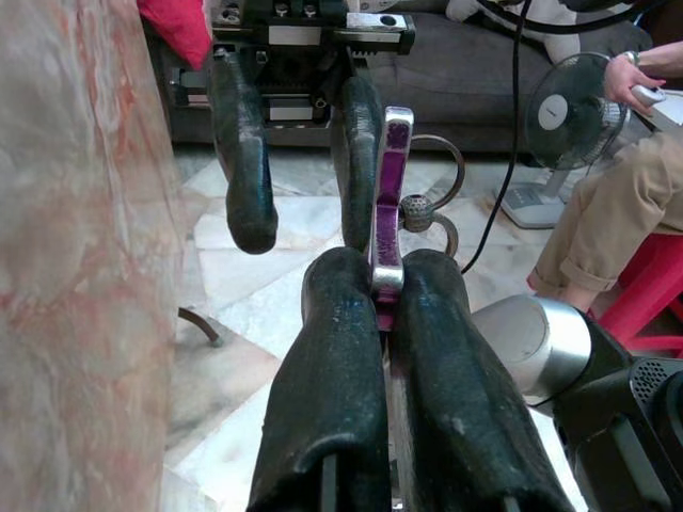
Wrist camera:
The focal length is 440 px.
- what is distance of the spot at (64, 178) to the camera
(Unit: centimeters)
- roughly 37.0 cm
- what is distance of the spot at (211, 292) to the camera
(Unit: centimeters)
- roughly 107.1 cm
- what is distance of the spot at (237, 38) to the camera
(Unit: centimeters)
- roughly 16.2 cm
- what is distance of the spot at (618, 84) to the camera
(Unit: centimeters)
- roughly 93.6 cm
